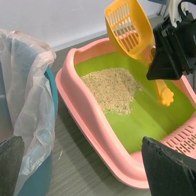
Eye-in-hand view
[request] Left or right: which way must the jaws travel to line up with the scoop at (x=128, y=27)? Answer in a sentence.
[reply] Relative to the gripper, the scoop at (x=128, y=27) is on the right.
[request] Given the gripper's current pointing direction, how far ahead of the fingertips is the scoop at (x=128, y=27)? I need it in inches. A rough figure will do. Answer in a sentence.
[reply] Ignoring sideways offset, the scoop at (x=128, y=27) is ahead of the fingertips along the gripper's pointing direction by 13 inches.
